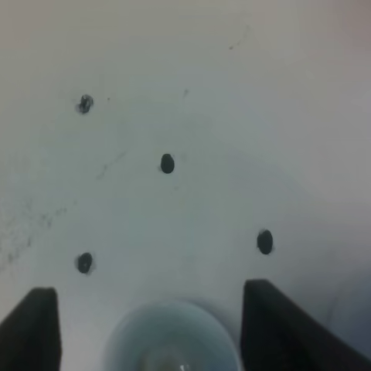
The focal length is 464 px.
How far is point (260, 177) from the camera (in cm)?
26.2
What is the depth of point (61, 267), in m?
0.25
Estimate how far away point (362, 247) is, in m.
0.24
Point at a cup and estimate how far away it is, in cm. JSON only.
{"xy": [172, 340], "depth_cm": 22.1}
